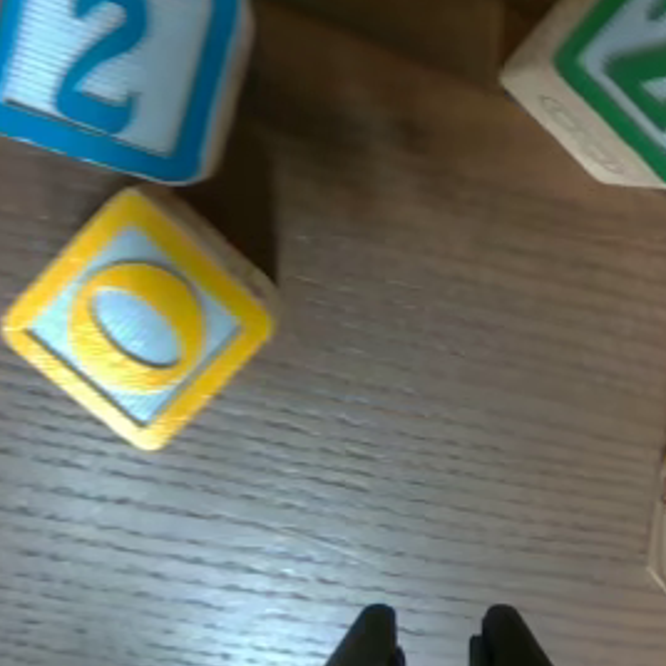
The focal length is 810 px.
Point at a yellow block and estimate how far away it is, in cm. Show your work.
Location: (145, 262)
Endpoints: (68, 248), (220, 388)
Span in pixels = √((220 − 68)² + (388 − 248)²) = 207 px
Real span ≈ 3.0 cm
Depth = focal length × real span ÷ span in pixels = 810 × 3.0 ÷ 207 = 11.7 cm
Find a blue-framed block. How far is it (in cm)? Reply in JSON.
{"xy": [162, 55], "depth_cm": 11.1}
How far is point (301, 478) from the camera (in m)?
0.16
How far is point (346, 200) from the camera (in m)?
0.15
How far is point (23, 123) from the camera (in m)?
0.11
